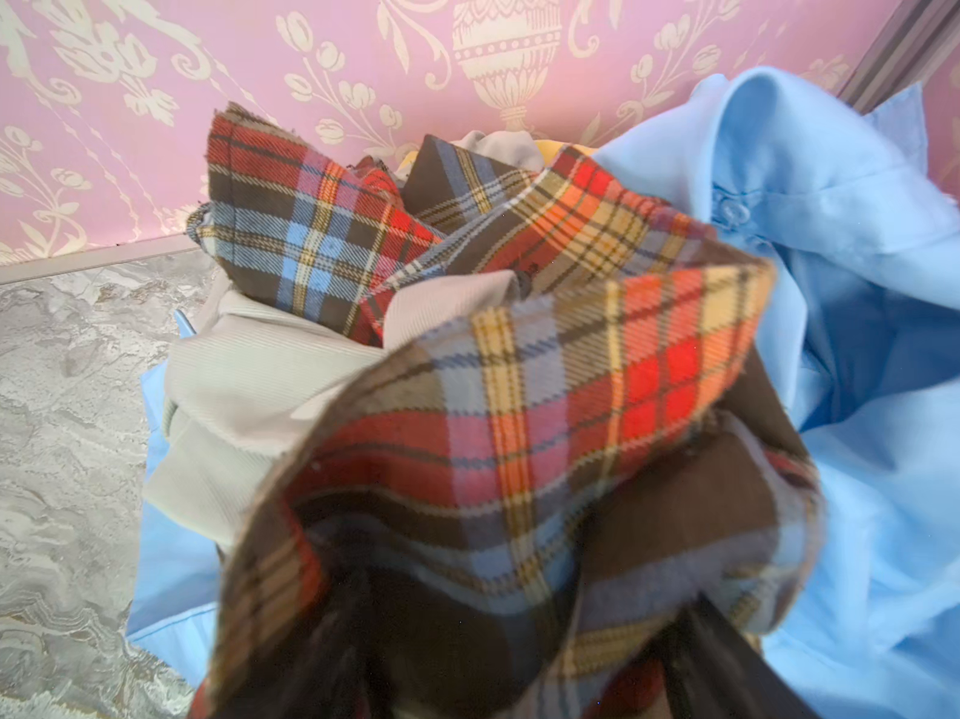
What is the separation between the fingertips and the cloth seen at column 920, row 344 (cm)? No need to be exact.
The separation between the fingertips and the cloth seen at column 920, row 344 measures 21 cm.

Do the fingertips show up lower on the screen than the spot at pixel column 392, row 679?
No.

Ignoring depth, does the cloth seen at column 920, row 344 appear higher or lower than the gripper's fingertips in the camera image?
In the camera image, the cloth seen at column 920, row 344 appears higher than the gripper's fingertips.

